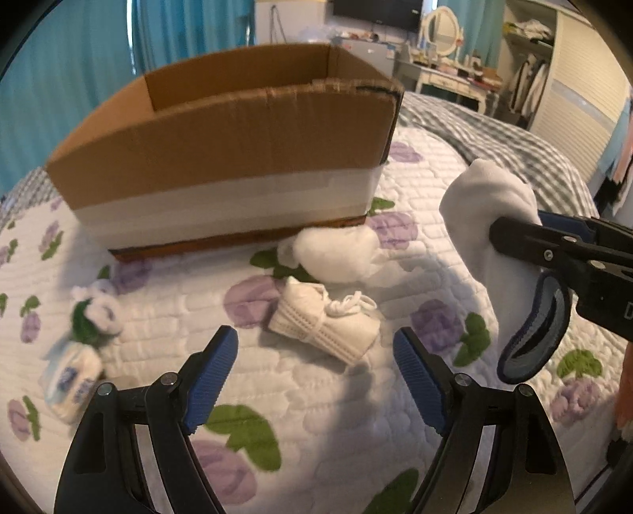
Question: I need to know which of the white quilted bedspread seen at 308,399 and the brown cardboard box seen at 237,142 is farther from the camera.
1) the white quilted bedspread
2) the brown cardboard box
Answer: 1

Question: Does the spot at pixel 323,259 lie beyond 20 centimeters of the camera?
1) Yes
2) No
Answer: 2

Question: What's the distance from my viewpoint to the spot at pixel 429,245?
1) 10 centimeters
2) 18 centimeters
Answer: 2

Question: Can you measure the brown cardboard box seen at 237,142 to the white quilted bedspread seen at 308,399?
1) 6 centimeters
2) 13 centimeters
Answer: 2

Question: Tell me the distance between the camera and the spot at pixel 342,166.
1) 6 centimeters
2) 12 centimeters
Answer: 2

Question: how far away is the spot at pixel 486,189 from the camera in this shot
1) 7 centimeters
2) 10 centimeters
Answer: 2

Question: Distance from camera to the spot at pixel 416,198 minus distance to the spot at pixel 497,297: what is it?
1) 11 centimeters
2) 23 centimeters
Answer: 1

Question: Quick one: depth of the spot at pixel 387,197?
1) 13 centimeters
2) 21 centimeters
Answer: 2

